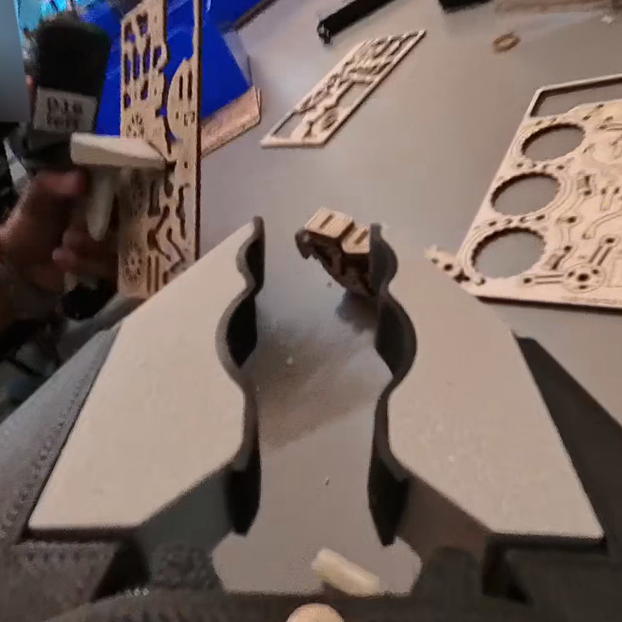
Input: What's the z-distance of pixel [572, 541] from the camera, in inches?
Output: Approximately 2.5in.
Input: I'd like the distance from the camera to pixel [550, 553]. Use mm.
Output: That's 63mm.
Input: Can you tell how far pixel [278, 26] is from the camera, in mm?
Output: Approximately 767mm.
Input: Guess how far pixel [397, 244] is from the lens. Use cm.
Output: The camera is 12.2cm from pixel [397, 244].
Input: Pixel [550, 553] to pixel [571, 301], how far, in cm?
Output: Best guess: 16.9cm.
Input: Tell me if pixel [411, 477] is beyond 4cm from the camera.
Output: yes
